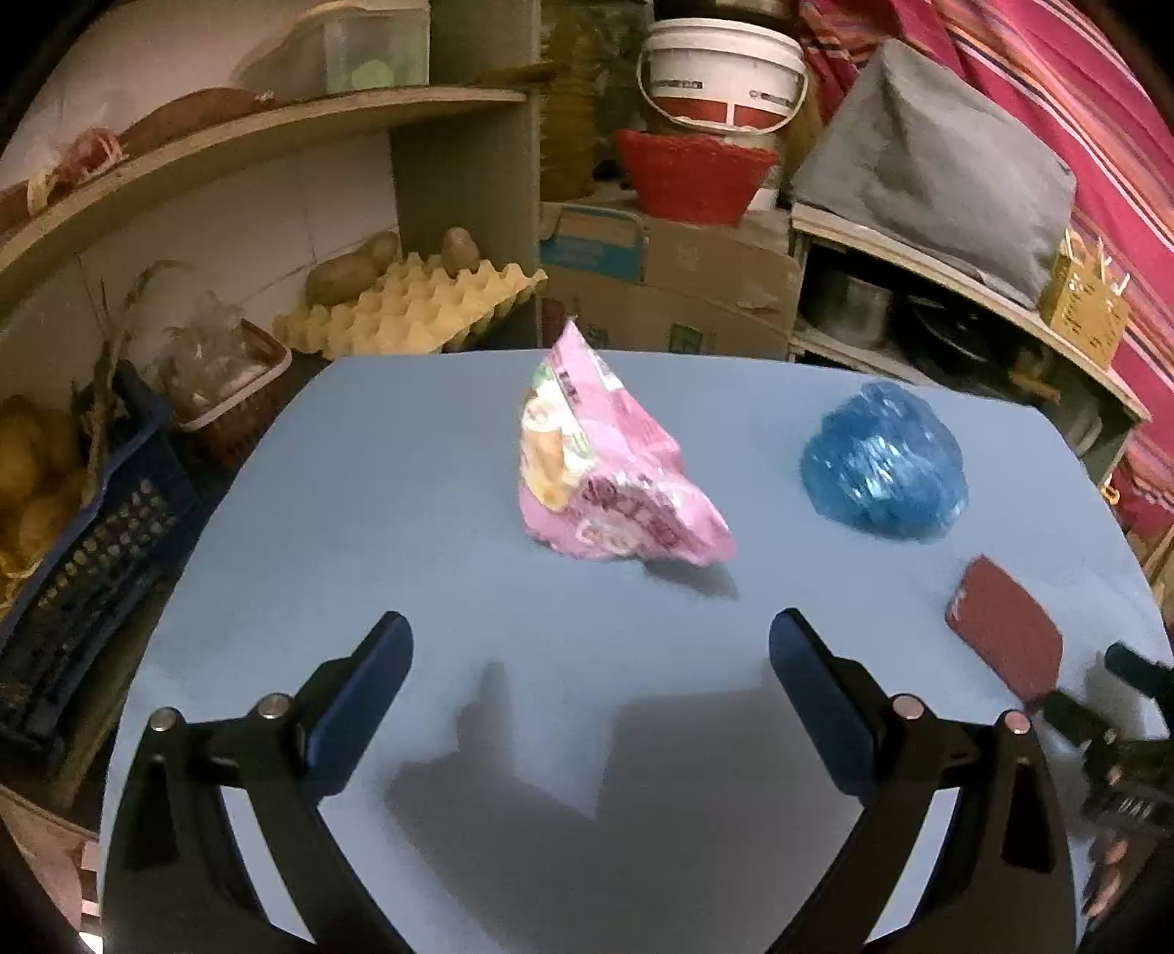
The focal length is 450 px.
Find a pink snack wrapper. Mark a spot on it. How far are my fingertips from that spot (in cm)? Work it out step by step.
Where the fingertips would meet: at (587, 600), depth ≈ 13.1 cm
Pink snack wrapper: at (605, 488), depth ≈ 16.3 cm
Forward = object depth - fingertip depth = 16.3 - 13.1 = 3.2 cm
Right of the fingertips ≈ 0.7 cm
Down from the fingertips ≈ -3.3 cm
Total distance = sqrt(forward^2 + right^2 + down^2) = sqrt(3.2^2 + 0.7^2 + (-3.3)^2) = 4.6 cm
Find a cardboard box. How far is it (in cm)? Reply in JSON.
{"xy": [646, 282], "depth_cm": 54.9}
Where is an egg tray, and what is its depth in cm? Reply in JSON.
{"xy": [417, 310], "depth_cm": 48.2}
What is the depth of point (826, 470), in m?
0.200
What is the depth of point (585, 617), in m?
0.171
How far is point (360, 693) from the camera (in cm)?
7.6
